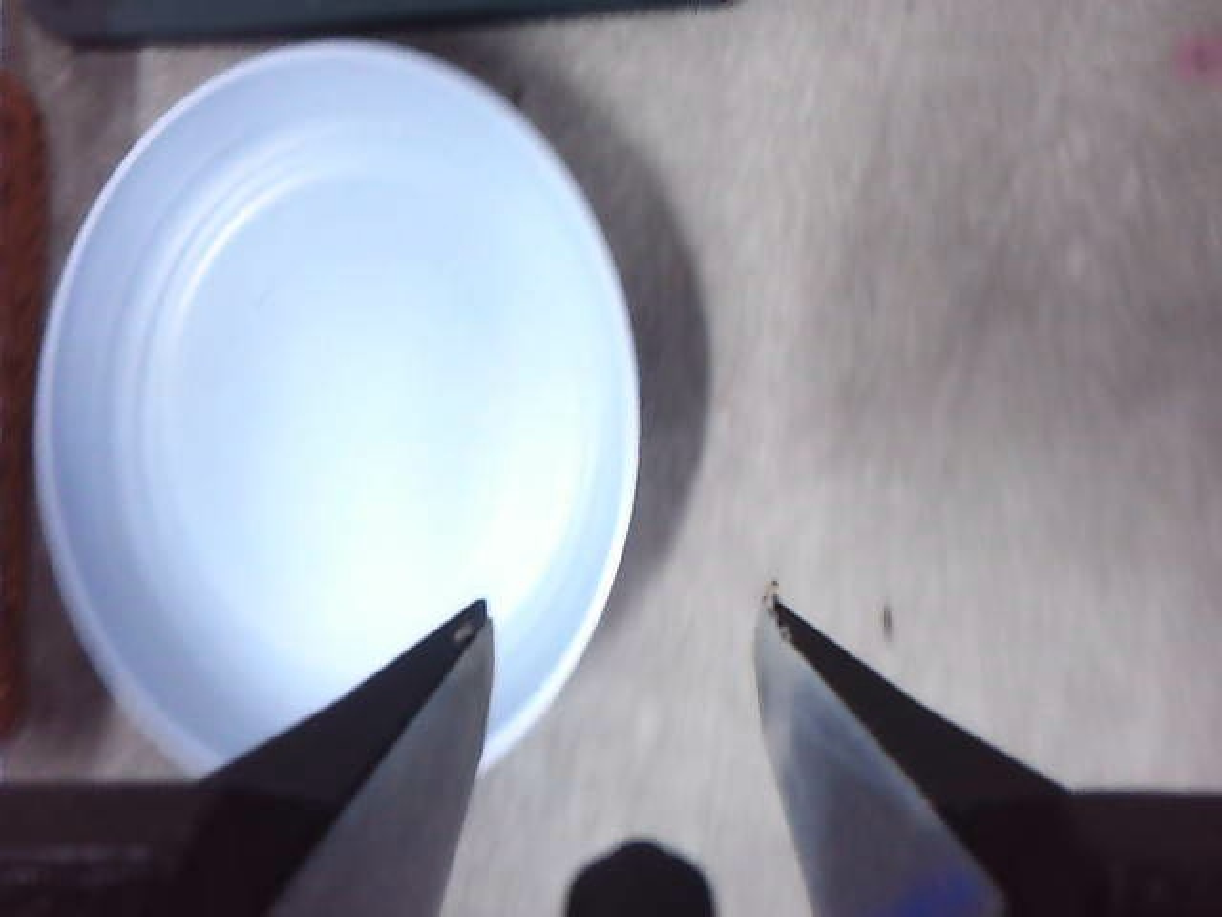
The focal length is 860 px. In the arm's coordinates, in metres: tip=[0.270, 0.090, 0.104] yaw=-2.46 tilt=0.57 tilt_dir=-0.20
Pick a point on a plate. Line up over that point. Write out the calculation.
Plate: pixel (337, 377)
Where the gripper would land: (773, 598)
Gap right in the image ≈ -0.131 m
Gap up in the image ≈ 0.060 m
Image right, in the arm's axes = (cos(yaw), sin(yaw)) = (cos(-2.46), sin(-2.46)) = (-0.777, -0.630)
Image up, in the arm's axes = (-sin(yaw), cos(yaw)) = (0.630, -0.777)
Move = gap right × image right + gap up × image up = -0.131 × (-0.777, -0.630) + 0.060 × (0.630, -0.777) = (0.140, 0.036) m
Target = tip + move = (0.270, 0.090) + (0.140, 0.036) = (0.410, 0.126) m
Length of the move = √(0.140² + 0.036²) = 0.145 m
Lined up to begin with (within 0.02 m)? 0.145 ≥ 0.02, so no
